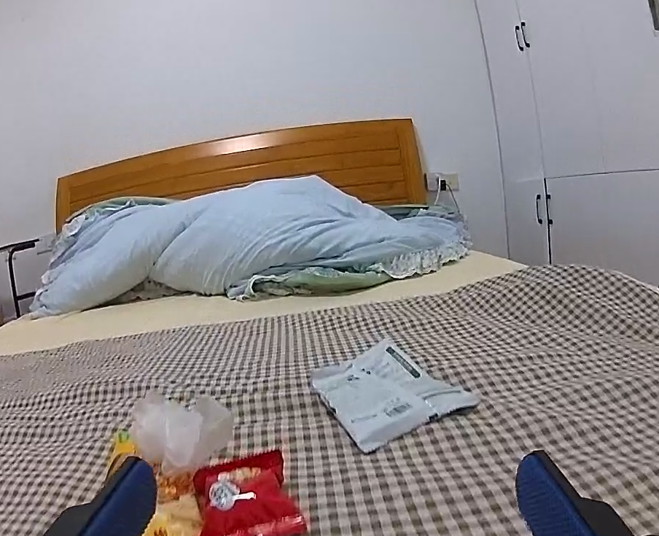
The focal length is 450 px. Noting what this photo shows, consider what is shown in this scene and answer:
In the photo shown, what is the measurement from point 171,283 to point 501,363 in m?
1.164

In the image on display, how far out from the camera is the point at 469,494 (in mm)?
260

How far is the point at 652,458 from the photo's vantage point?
0.244 meters

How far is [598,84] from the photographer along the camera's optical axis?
120.9cm

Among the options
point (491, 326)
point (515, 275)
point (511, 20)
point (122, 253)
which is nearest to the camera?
point (491, 326)

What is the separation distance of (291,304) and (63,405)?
60.4 centimetres

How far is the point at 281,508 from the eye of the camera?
251mm

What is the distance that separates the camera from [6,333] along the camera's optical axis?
3.924 feet

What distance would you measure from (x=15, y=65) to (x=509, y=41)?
8.618 feet

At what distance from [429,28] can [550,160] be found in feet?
3.205

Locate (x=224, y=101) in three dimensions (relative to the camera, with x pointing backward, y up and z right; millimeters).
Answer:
(-2051, 824, -504)

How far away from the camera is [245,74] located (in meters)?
2.044

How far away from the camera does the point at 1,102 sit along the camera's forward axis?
6.415 feet

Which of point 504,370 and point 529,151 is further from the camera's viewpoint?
point 529,151

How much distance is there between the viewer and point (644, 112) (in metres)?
1.015

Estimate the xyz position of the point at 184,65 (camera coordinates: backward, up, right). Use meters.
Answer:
(-2.024, 1.040, -0.723)

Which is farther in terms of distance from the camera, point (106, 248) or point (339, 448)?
point (106, 248)

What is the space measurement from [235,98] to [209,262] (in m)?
1.151

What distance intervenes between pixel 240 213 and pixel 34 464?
0.995 m

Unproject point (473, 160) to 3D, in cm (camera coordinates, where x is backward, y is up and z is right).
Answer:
(-211.4, 55.0, 70.5)

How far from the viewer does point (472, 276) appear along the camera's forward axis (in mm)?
1046

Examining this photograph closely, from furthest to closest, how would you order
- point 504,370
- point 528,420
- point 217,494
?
point 504,370 > point 528,420 > point 217,494

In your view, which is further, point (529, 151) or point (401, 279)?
point (529, 151)
